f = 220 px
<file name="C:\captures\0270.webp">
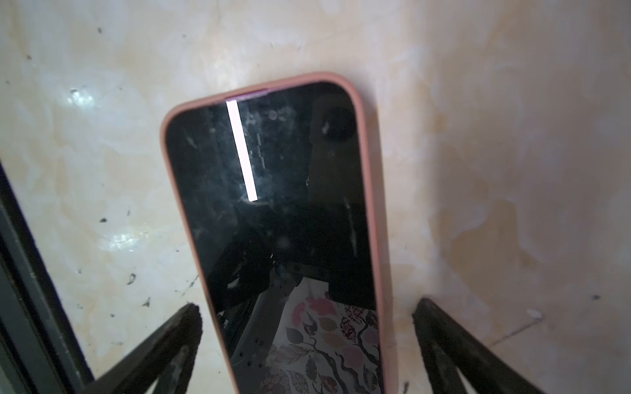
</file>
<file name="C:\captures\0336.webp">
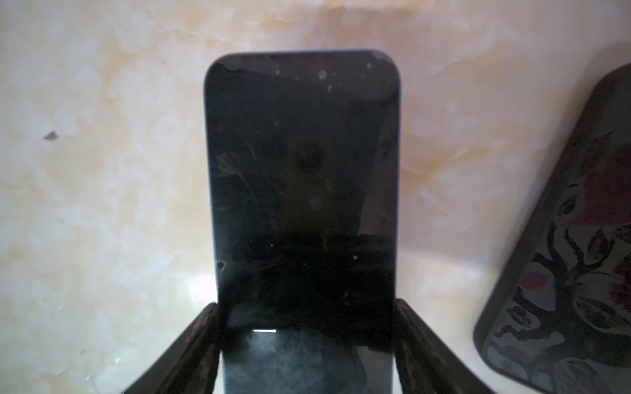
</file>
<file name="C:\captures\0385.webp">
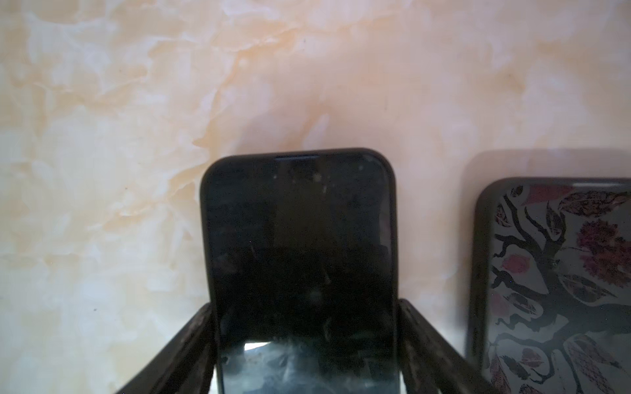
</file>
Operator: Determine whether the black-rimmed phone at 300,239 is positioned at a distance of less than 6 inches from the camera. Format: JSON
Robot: {"estimate": true}
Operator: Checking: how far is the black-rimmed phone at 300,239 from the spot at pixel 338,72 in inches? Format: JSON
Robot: {"estimate_in": 3}
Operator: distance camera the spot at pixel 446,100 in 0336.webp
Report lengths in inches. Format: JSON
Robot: {"estimate_in": 5}
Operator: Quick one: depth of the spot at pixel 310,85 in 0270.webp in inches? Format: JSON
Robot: {"estimate_in": 3}
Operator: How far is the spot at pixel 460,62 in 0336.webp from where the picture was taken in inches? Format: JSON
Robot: {"estimate_in": 4}
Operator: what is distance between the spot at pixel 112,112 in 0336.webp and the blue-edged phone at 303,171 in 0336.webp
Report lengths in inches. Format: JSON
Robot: {"estimate_in": 6}
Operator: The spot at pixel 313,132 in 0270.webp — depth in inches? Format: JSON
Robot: {"estimate_in": 3}
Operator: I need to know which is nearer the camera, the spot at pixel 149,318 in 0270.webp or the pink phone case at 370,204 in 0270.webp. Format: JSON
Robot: {"estimate": "pink phone case at 370,204 in 0270.webp"}
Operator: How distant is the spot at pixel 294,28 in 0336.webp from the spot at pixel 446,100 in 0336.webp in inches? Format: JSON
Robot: {"estimate_in": 4}
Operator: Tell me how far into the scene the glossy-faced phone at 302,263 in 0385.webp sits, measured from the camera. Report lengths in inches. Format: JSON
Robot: {"estimate_in": 3}
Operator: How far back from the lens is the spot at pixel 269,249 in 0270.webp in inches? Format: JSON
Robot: {"estimate_in": 4}
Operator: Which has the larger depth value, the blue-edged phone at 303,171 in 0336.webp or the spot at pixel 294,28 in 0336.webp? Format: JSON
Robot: {"estimate": "spot at pixel 294,28 in 0336.webp"}
